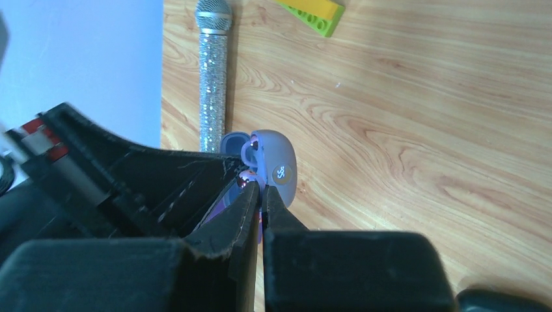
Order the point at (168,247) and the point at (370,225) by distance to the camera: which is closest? The point at (168,247)
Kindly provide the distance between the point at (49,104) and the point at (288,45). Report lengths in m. ~0.492 m
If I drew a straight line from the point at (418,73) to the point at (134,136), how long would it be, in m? ~0.629 m
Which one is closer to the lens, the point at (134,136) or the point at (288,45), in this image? The point at (288,45)
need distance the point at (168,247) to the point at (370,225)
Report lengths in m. ~0.293 m
